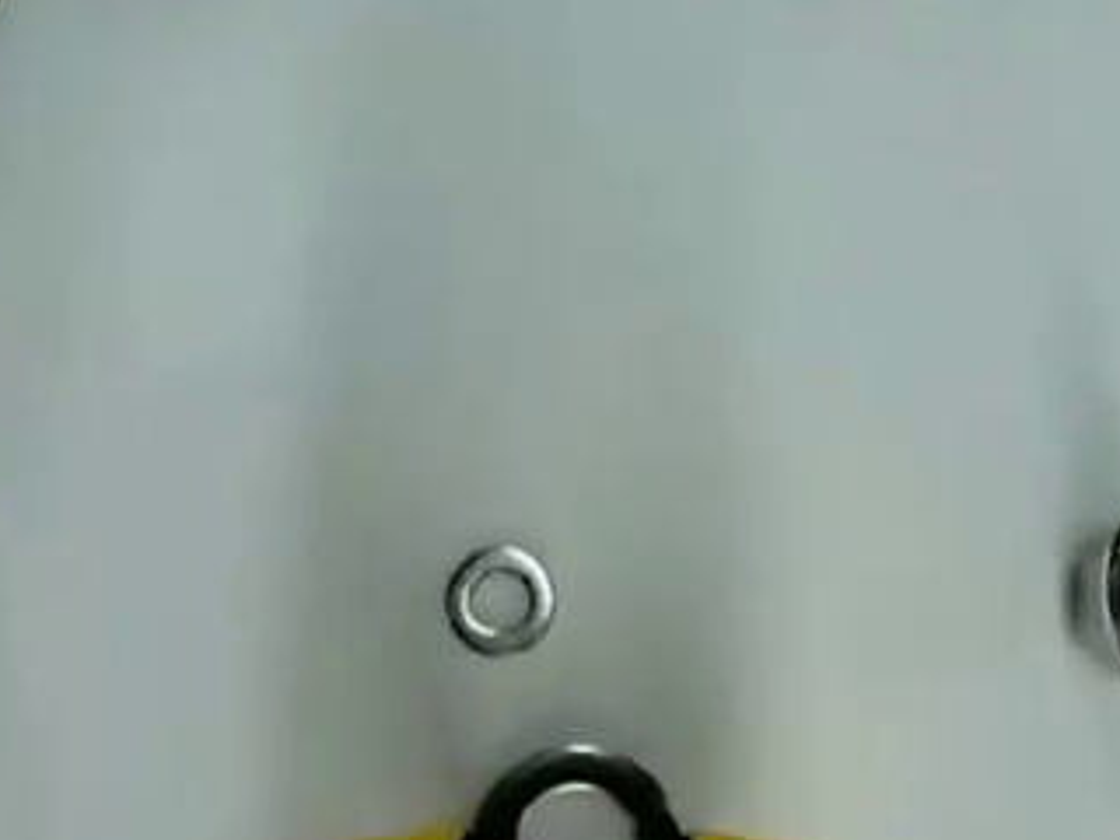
Set the gripper width for the small washer at (498, 593): how wide is it? Roughly is fine.
20mm

Depth of the large washer at (572, 831) from the viewer? Roughly is fine.
122mm

What's the depth of the small washer at (498, 593) in this frame? Roughly is fine.
131mm

